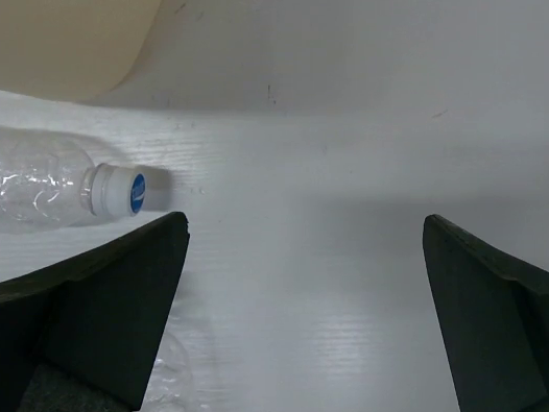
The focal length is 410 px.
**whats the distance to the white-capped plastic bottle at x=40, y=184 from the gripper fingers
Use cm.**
about 22.6 cm

